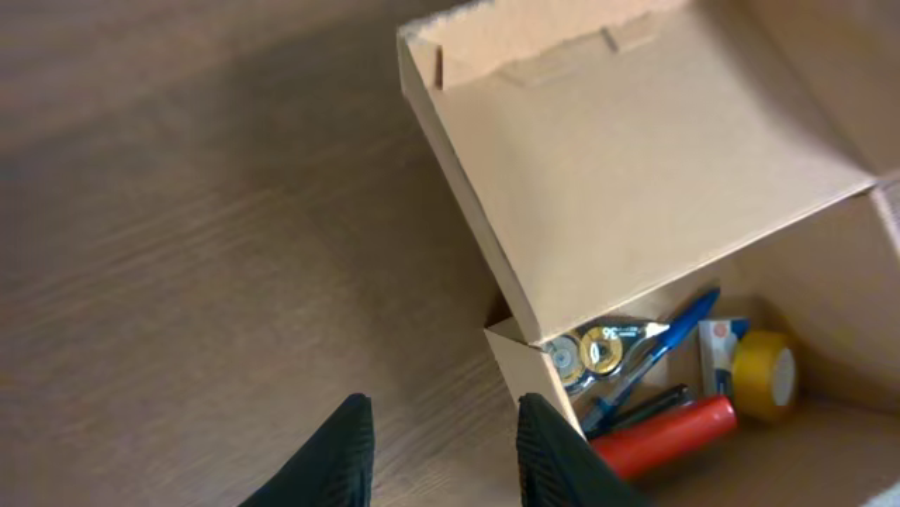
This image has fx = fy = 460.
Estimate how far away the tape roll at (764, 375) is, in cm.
29.1
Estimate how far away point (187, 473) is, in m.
0.261
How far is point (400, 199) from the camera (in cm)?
29.0
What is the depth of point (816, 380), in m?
0.296
